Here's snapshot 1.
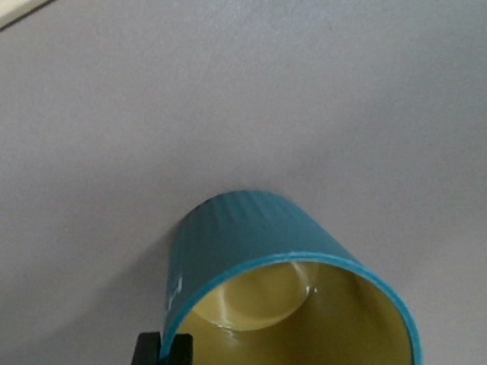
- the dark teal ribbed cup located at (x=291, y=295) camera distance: 24 centimetres.
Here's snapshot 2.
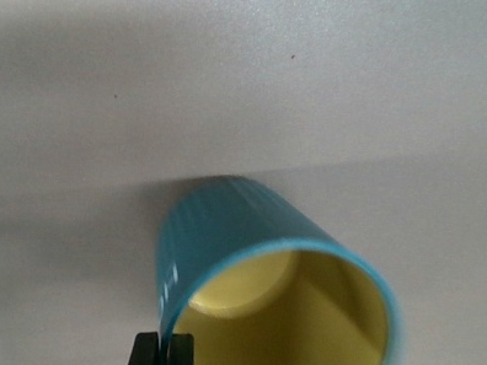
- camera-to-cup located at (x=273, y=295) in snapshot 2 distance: 24 centimetres.
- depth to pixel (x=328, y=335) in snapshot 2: 21 centimetres.
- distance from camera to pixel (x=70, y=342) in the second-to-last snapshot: 23 centimetres.
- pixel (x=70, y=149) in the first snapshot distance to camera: 21 centimetres.
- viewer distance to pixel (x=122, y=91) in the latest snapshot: 21 centimetres.
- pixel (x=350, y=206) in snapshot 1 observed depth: 24 centimetres.
